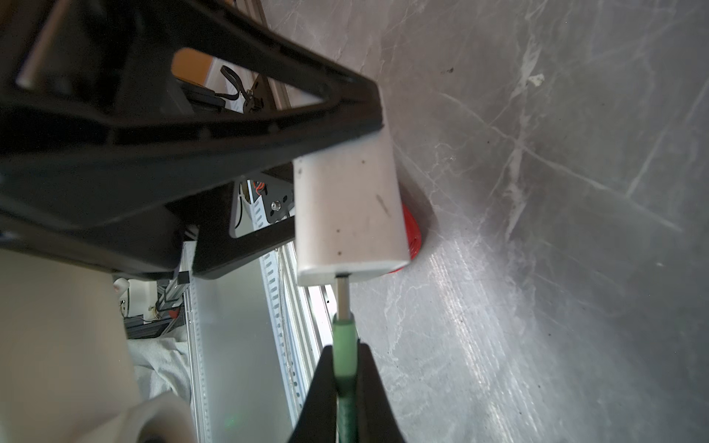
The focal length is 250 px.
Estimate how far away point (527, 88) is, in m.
0.142
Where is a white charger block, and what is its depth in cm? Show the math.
Position in the image: (350, 231)
Edge pixels: (295, 212), (399, 196)
Span in pixels = √((399 − 295)² + (212 − 196)²) = 105 px
Physical span ≈ 3.0 cm
Distance = focal length × physical span ÷ span in pixels = 250 × 3.0 ÷ 105 = 7.1 cm
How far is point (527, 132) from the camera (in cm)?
14.2
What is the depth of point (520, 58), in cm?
14.5
